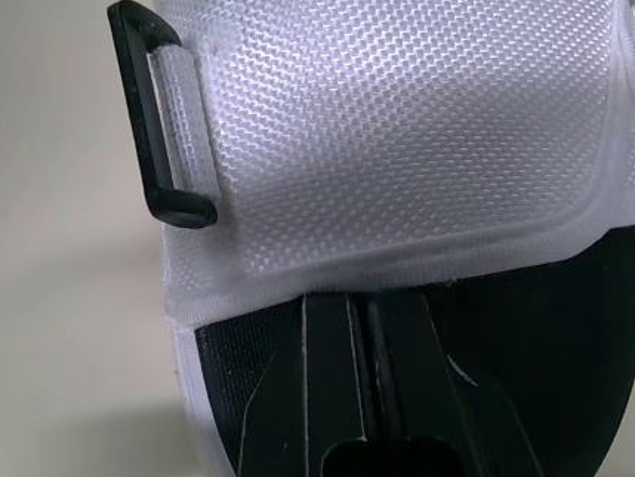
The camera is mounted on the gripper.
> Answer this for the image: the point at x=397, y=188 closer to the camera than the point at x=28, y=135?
Yes.
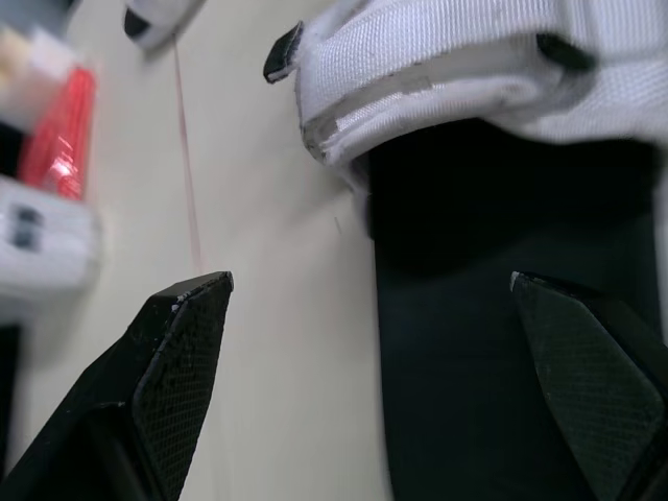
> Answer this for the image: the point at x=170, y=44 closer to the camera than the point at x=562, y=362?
No.
